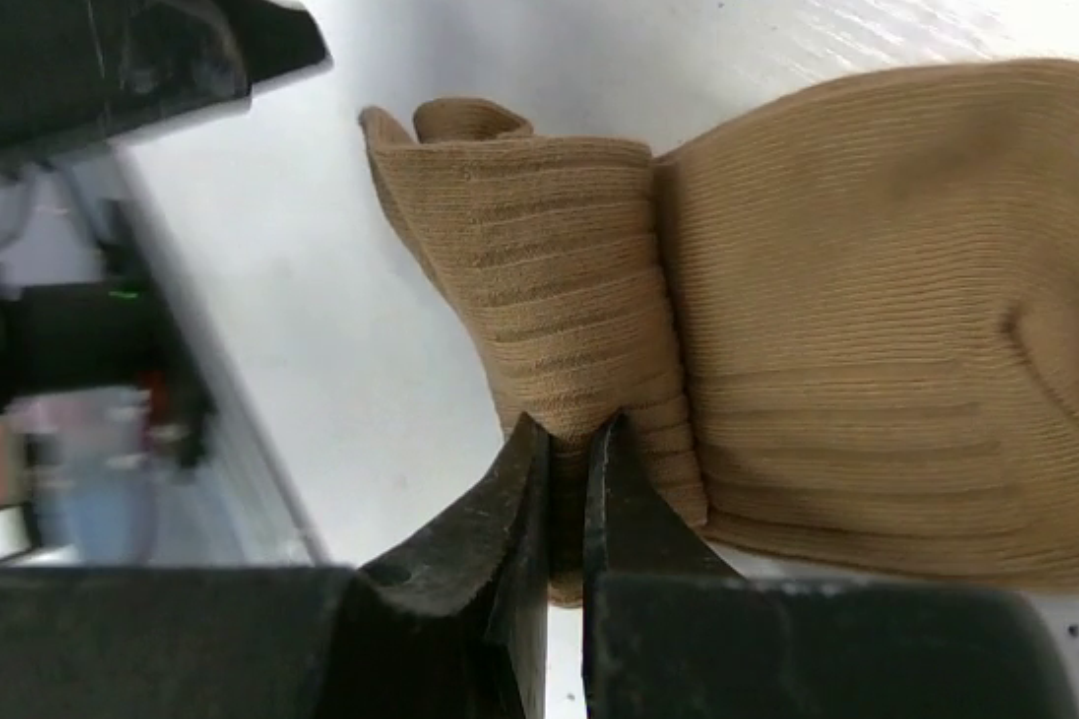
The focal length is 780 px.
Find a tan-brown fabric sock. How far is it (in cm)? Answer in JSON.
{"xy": [942, 274], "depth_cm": 11.0}
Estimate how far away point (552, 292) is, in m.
0.128
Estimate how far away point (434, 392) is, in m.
0.237
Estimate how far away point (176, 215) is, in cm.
42.2
